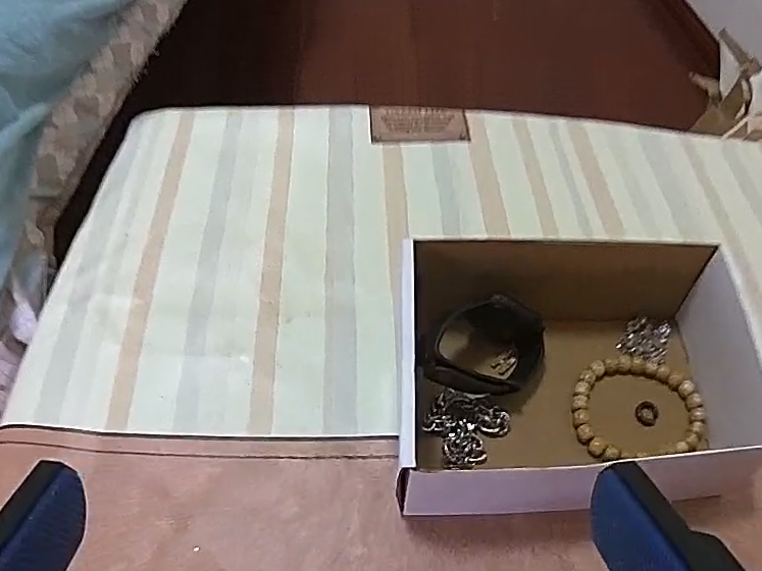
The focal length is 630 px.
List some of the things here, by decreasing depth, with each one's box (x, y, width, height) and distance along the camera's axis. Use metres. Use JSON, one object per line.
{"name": "black wristband", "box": [418, 294, 126, 103], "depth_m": 0.321}
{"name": "silver chain", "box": [421, 388, 89, 81], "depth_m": 0.311}
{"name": "wooden bead bracelet", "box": [572, 355, 136, 106], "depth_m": 0.291}

